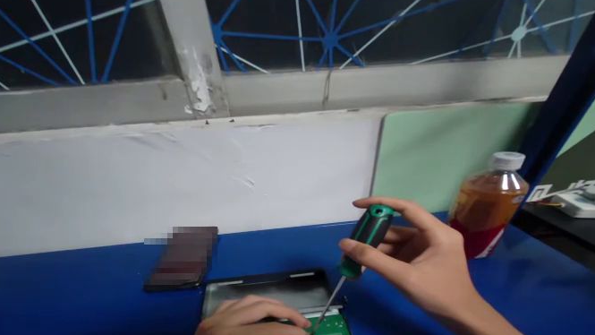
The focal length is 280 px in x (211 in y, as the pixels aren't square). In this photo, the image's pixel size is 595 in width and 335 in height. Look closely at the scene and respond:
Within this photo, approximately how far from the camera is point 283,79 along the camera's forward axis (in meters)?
0.486

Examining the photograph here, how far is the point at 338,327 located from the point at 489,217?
9.74 inches

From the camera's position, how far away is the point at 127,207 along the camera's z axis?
40.4cm

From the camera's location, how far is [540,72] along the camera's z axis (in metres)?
0.564

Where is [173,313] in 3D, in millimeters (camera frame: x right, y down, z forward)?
(-146, 223, 273)

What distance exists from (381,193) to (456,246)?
11.00 inches

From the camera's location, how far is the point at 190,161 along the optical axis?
398 mm

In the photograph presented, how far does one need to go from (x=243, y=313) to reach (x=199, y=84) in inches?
15.45

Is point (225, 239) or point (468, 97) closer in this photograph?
point (225, 239)

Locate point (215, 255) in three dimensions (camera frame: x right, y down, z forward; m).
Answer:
(-0.129, 0.181, 0.400)

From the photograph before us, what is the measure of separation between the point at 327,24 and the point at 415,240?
16.84 inches

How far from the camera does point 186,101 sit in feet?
1.427

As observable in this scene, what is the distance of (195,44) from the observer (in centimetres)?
40.6

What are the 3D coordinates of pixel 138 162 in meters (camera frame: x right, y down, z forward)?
(-0.222, -0.007, 0.384)

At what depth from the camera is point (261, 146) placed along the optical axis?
41.1 centimetres

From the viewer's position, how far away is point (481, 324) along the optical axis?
0.545 feet

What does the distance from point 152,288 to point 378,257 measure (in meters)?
0.302

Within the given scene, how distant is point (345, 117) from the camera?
0.428m

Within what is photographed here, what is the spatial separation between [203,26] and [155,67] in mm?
94
